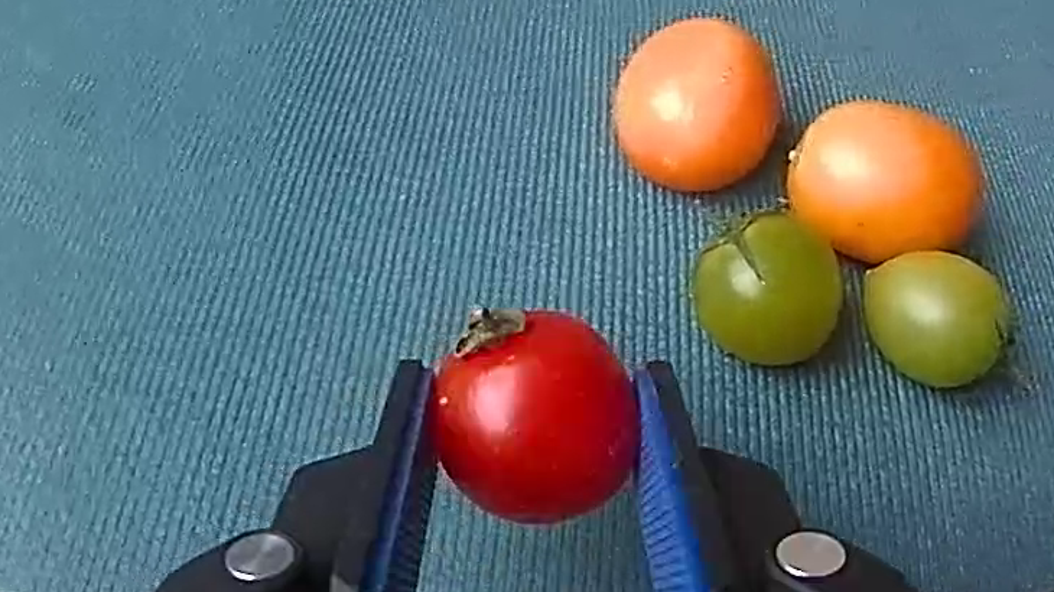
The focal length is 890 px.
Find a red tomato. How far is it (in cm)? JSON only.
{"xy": [533, 405], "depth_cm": 11.0}
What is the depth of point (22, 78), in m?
0.21
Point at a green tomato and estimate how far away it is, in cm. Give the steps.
Pixel: (765, 288)
Edges: (717, 343), (822, 238)
Apparent span = sqrt((822 - 717)^2 + (343 - 238)^2) = 148 px
True span: about 2.8 cm
Depth = focal length * true span / apparent span = 890 * 2.8 / 148 = 16.8 cm
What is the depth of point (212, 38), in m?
0.22
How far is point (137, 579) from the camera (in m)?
0.13
